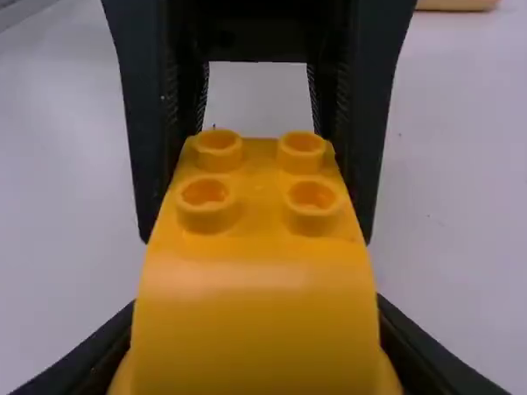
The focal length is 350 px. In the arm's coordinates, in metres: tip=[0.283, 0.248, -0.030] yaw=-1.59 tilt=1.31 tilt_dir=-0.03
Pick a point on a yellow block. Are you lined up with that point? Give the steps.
Yellow block: at (255, 303)
Spot straight below the gripper: (261, 314)
Offset right in the image ~ -0.002 m
Offset up in the image ~ -0.023 m, after correcting for the viewing angle (in raw pixels, the point is above the landing spot)
Image right, in the arm's axes = (cos(yaw), sin(yaw)) = (cos(-1.59), sin(-1.59)) = (-0.019, -1.000)
Image up, in the arm's axes = (-sin(yaw), cos(yaw)) = (1.000, -0.019)
Move = offset right * image right + offset up * image up = -0.002 * (-0.019, -1.000) + (-0.023) * (1.000, -0.019) = (-0.023, 0.002) m
Goal = tip + move = (0.283, 0.248) + (-0.023, 0.002) = (0.260, 0.250) m
Distance to move = sqrt((-0.023)**2 + 0.002**2) = 0.023 m
Lined up (within 0.02 m)? 0.023 >= 0.02, so no
